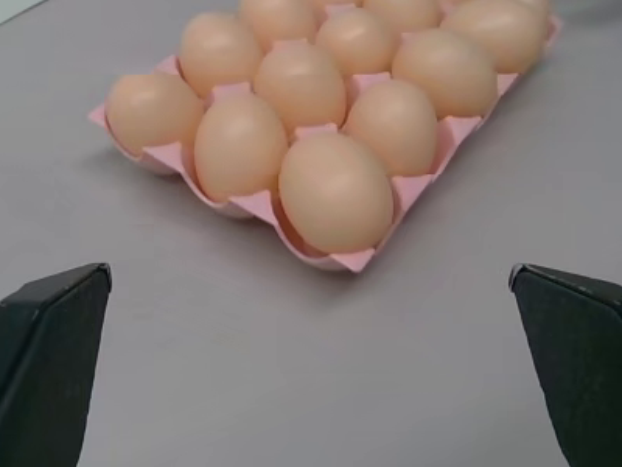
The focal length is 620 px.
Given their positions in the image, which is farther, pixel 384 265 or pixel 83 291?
pixel 384 265

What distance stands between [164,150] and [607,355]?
18.5 centimetres

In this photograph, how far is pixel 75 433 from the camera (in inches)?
3.18

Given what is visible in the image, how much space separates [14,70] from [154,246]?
14.8cm

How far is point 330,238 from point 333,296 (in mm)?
30

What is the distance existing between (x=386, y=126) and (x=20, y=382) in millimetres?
195

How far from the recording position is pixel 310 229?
21.6 centimetres

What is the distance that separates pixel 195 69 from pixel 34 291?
0.202 metres

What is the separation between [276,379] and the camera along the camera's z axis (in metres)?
0.204

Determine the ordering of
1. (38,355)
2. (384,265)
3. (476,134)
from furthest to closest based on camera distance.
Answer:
1. (476,134)
2. (384,265)
3. (38,355)

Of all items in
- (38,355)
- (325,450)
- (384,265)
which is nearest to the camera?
(38,355)

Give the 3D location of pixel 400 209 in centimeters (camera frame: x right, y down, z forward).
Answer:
(3.2, -0.9, 23.0)

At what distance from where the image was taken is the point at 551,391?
0.309ft

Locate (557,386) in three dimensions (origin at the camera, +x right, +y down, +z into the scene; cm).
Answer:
(3.6, 2.3, 9.3)

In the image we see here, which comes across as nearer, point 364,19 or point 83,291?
point 83,291

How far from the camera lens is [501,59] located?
288 millimetres

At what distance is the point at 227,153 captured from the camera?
226 mm

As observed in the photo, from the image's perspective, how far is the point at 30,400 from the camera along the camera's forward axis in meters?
0.065

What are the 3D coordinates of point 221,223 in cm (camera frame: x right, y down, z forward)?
(-3.7, -0.4, 25.2)

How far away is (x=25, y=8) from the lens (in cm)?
35.4

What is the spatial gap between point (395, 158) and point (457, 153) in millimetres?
72

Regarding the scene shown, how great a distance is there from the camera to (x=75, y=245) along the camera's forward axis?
234 millimetres

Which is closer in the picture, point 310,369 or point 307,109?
point 310,369
